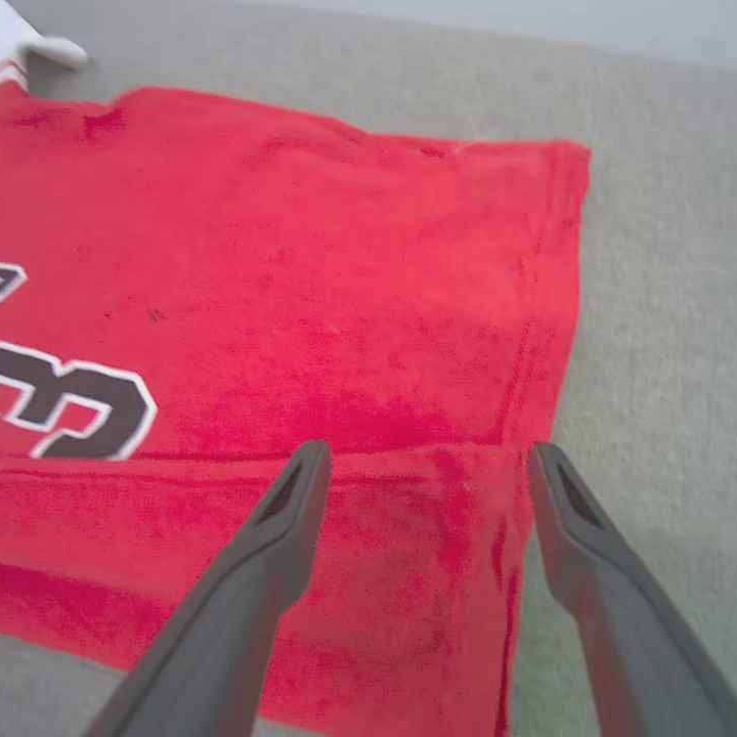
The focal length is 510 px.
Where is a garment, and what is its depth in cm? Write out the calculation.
Pixel: (142, 288)
Edges: (80, 653), (219, 96)
Apparent size = √((219 − 80)² + (653 − 96)²) = 574 px
Real size ≈ 24.6 cm
Depth = focal length × real size / apparent size = 510 × 24.6 / 574 = 21.9 cm
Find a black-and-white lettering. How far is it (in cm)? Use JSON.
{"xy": [56, 385], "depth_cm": 19.2}
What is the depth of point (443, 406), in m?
0.19
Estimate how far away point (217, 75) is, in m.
0.28
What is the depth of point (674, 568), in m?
0.17
